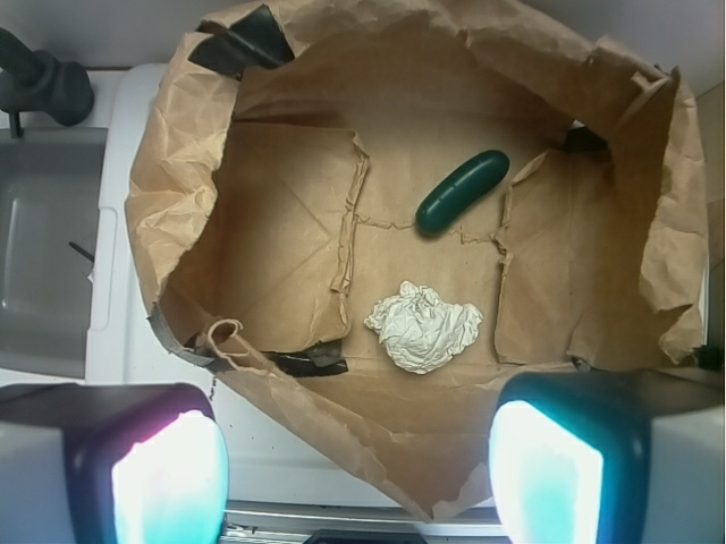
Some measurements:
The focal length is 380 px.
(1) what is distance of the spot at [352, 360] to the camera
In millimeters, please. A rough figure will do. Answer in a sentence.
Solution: Relative to the camera, the spot at [352, 360] sits at a depth of 246 millimetres.
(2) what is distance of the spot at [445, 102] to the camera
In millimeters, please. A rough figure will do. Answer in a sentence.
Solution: Relative to the camera, the spot at [445, 102] sits at a depth of 242 millimetres.
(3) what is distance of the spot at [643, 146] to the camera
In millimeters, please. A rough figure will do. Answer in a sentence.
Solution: Relative to the camera, the spot at [643, 146] sits at a depth of 177 millimetres.
